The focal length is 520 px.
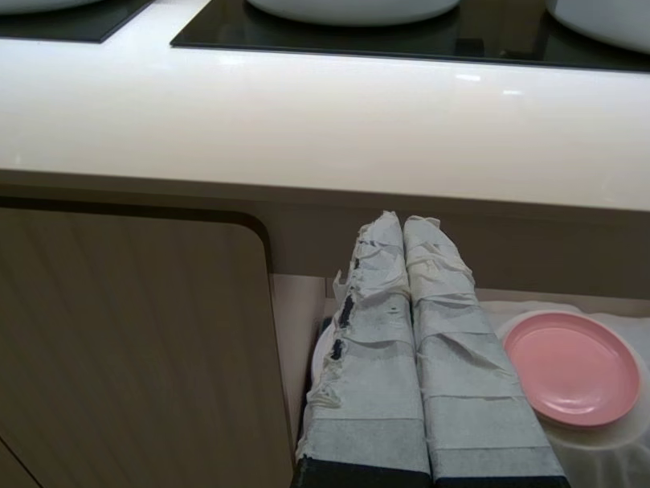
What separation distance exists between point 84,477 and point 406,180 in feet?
2.267

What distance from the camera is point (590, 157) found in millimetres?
450

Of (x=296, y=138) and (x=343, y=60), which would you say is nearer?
(x=296, y=138)

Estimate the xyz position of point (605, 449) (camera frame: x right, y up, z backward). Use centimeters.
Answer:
(38.9, -28.4, -68.7)

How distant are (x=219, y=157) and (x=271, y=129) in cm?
6.2

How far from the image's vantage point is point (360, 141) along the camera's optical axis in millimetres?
472

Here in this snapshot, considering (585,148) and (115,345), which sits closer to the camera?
(585,148)

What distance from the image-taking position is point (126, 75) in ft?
1.918

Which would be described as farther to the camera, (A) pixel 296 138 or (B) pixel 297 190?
(A) pixel 296 138

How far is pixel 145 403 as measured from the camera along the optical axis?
0.637m

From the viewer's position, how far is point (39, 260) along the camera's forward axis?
0.501 meters

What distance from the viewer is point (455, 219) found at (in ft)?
1.374

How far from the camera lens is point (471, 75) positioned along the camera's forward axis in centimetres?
58.5

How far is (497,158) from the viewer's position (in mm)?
449

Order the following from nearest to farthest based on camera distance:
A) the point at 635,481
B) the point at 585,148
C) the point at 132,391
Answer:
1. the point at 585,148
2. the point at 132,391
3. the point at 635,481

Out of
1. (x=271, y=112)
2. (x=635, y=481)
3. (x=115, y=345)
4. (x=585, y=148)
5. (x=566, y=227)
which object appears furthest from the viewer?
(x=635, y=481)

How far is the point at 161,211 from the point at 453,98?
30.9 centimetres

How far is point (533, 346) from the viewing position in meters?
0.801

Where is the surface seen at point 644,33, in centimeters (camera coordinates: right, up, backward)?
(37.4, 24.6, -59.6)

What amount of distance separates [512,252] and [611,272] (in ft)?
0.299

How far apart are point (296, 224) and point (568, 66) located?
39.5cm

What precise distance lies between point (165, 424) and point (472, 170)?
491 mm

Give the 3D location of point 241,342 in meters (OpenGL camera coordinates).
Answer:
(-0.085, -0.101, -0.540)
